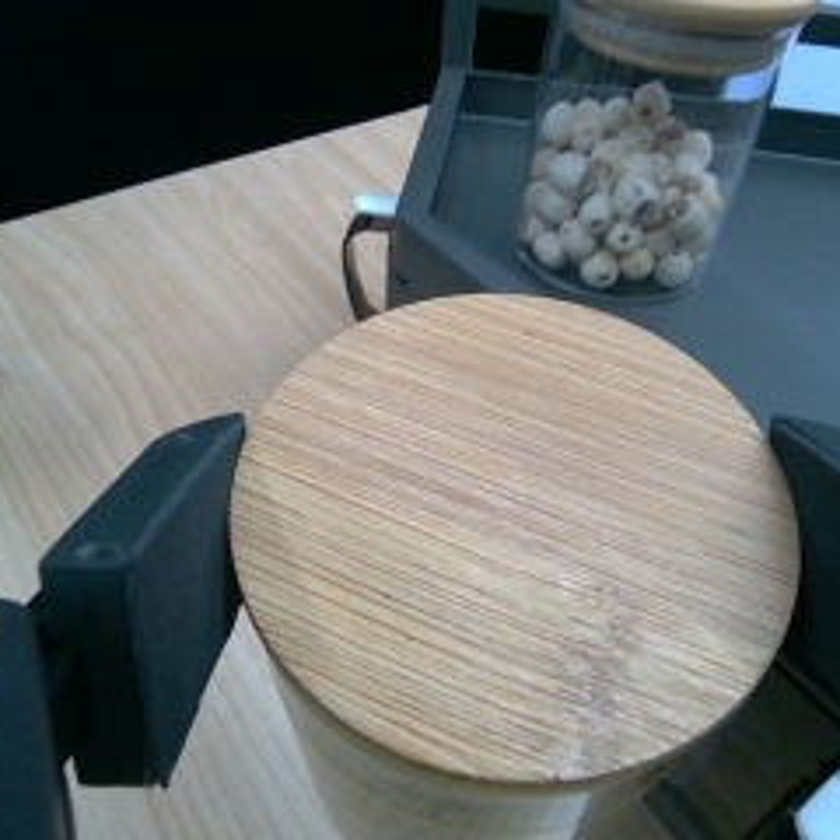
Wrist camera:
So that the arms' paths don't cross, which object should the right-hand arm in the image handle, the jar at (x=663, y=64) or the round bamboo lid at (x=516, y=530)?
The jar
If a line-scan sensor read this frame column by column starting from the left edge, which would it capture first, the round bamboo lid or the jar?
The round bamboo lid
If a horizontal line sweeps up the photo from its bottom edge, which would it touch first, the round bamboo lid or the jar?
The round bamboo lid
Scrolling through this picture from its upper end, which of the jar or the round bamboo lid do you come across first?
The jar
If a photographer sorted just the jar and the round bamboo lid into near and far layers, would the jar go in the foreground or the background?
The background
